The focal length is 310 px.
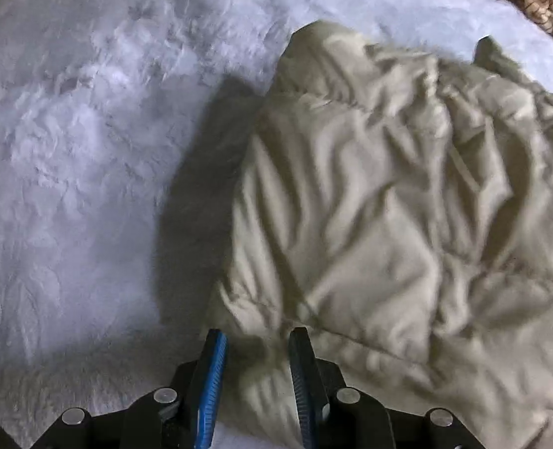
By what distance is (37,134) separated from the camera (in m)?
0.183

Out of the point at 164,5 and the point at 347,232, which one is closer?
the point at 347,232

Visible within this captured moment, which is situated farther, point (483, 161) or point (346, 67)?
point (346, 67)

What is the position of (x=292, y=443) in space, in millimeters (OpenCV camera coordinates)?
(8, 92, 106)

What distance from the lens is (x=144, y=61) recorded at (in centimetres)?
22.0

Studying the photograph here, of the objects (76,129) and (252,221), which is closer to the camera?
(252,221)

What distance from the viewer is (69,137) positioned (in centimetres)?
18.3

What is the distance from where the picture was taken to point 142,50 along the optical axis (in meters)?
0.226

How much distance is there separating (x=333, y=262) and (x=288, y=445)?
8.2 centimetres

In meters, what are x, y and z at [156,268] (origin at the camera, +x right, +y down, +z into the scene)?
(-0.065, 0.023, 0.157)

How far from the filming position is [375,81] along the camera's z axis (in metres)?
0.152

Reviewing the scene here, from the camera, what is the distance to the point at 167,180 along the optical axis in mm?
180

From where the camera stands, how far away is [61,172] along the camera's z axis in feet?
0.561

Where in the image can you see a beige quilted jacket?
[429, 218]

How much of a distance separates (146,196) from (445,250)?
16.4cm

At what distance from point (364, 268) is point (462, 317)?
0.052m

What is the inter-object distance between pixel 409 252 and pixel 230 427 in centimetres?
11.5

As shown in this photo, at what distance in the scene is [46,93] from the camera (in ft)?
0.673

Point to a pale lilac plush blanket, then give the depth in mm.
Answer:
(32,168), 171 mm
